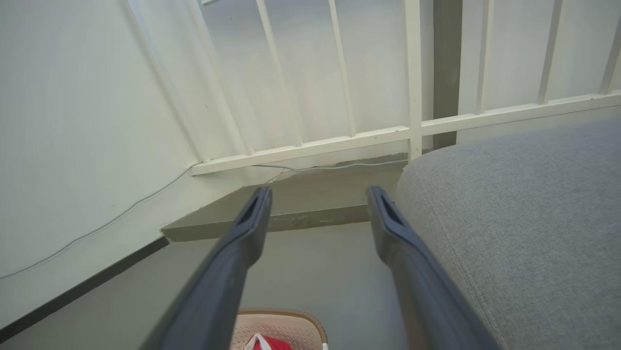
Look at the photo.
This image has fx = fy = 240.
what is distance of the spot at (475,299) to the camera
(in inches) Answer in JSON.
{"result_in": 9.2}
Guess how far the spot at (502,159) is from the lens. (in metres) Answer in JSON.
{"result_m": 0.365}
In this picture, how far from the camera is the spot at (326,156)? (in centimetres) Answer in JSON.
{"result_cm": 109.1}
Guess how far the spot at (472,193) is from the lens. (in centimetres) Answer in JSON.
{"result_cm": 33.1}
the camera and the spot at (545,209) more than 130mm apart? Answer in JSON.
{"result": true}
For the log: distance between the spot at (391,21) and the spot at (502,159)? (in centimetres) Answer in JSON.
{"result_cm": 68.6}
